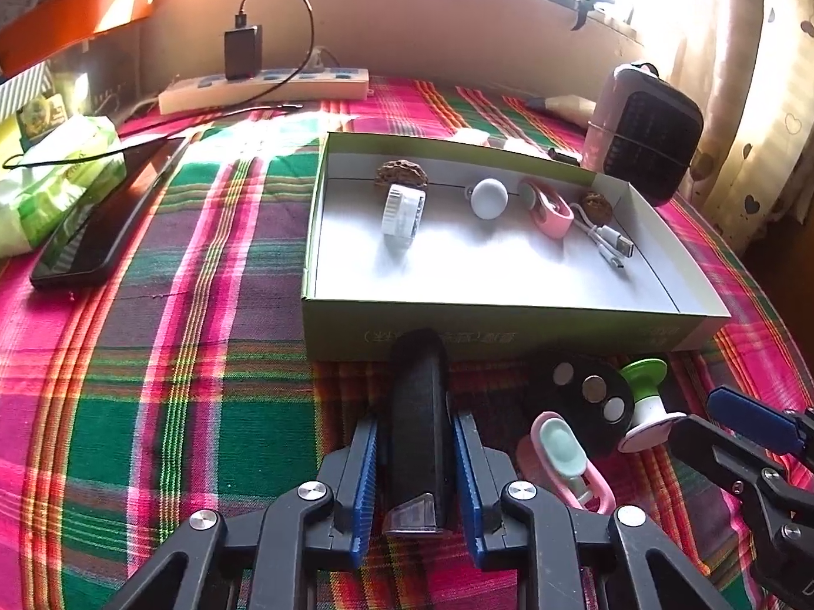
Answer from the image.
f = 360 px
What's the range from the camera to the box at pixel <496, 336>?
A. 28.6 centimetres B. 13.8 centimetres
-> B
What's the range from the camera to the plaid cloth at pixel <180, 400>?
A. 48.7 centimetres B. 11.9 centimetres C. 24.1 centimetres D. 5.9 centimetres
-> B
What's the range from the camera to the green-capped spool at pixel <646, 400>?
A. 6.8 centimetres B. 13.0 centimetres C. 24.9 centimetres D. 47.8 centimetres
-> B
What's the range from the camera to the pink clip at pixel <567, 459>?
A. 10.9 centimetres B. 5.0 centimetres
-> A
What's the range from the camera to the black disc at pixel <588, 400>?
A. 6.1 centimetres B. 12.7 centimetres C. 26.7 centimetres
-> B
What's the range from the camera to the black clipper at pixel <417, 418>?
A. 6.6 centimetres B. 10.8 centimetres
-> B
